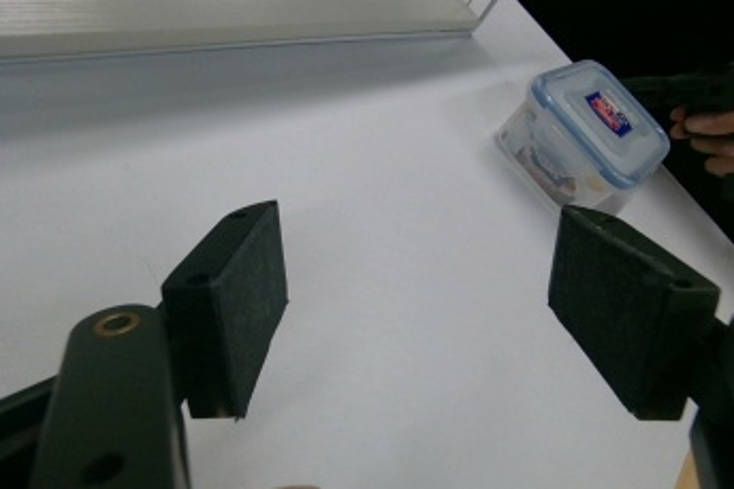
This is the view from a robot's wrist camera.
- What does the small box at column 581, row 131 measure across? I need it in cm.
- 8.8 centimetres
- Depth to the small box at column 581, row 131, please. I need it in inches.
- 11.1 inches
